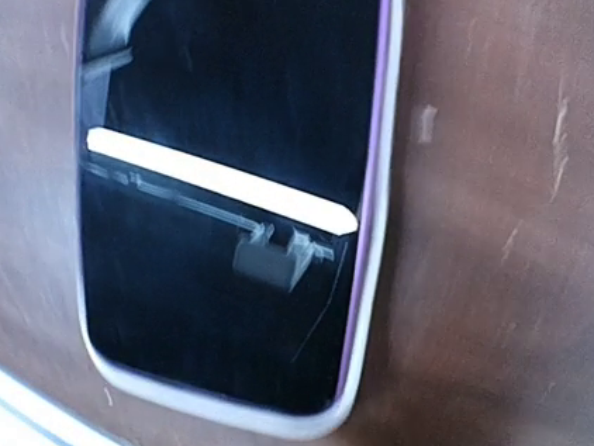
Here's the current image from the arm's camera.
Distance of pixel (62, 425) from camera < 30 cm?
Answer:
yes
Can you tell how far pixel (413, 386) is from the camera?
Answer:
10.9 cm
Guess how far pixel (496, 353) is from the lens.
Answer:
10.3 cm
How far away does pixel (520, 331) sit from the point where this was shot?
Answer:
10.1 cm
From where this photo was taken, how far away is pixel (574, 59)?
Answer:
9.0 cm
Tell which is farther away: pixel (248, 168) or pixel (66, 215).
Answer:
pixel (66, 215)
